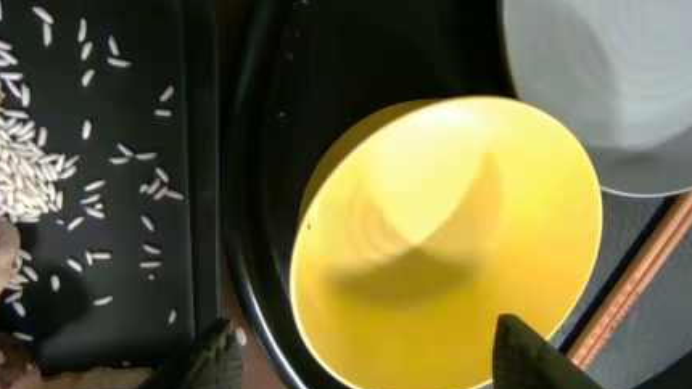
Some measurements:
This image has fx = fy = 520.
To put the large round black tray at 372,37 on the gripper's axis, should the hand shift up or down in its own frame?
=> Up.
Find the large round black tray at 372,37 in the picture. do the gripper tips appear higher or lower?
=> Lower.
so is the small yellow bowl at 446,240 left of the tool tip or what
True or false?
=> False.
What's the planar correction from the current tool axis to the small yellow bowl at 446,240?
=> Right 3.5cm / down 6.2cm.
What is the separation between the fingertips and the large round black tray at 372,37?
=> 13.3cm.
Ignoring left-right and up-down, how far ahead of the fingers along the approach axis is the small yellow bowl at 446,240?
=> 12.3cm.
